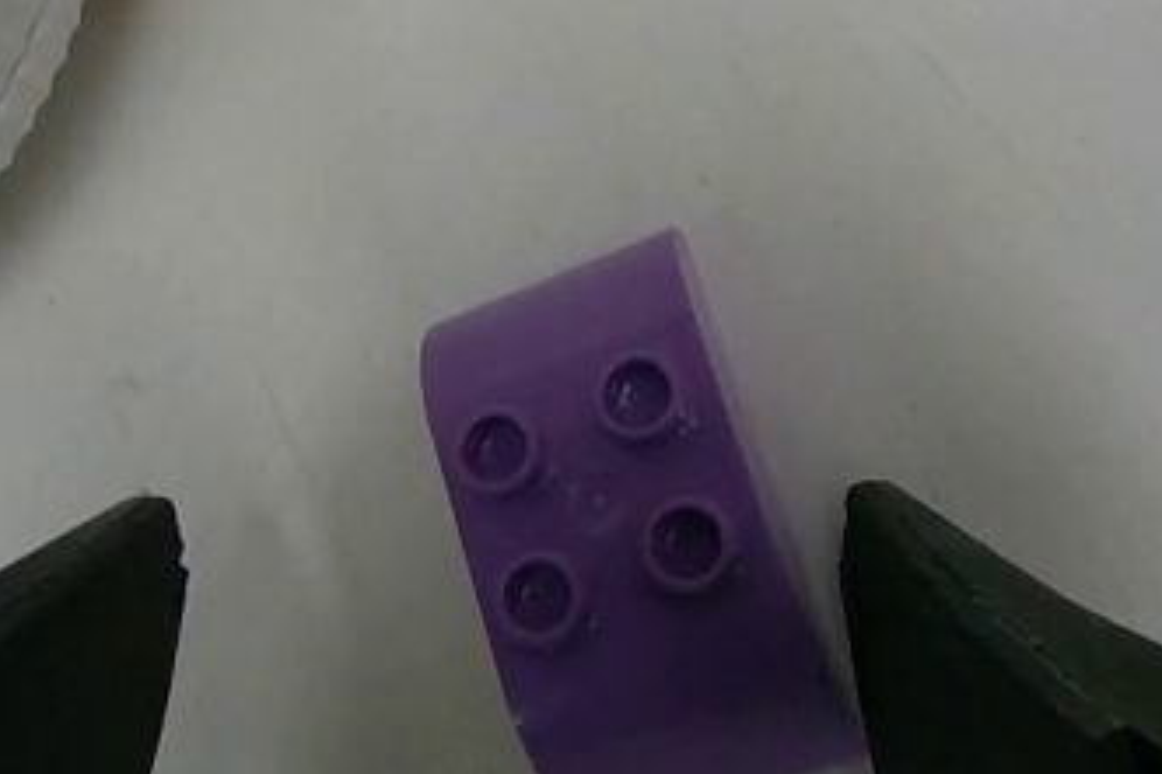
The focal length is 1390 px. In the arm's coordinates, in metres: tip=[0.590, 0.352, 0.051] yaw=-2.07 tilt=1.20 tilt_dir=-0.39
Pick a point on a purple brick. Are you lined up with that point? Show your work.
Purple brick: pixel (642, 548)
Spot straight below the gripper: (511, 521)
Offset right in the image ≈ 0.015 m
Offset up in the image ≈ -0.005 m
Image right, in the arm's axes = (cos(yaw), sin(yaw)) = (cos(-2.07), sin(-2.07)) = (-0.479, -0.878)
Image up, in the arm's axes = (-sin(yaw), cos(yaw)) = (0.878, -0.479)
Move = offset right × image right + offset up × image up = 0.015 × (-0.479, -0.878) + (-0.005) × (0.878, -0.479) = (-0.012, -0.011) m
Goal = tip + move = (0.590, 0.352) + (-0.012, -0.011) = (0.578, 0.341) m
Length of the move = √((-0.012)² + (-0.011)²) = 0.016 m
Lined up (within 0.02 m)? 0.016 < 0.02, so yes
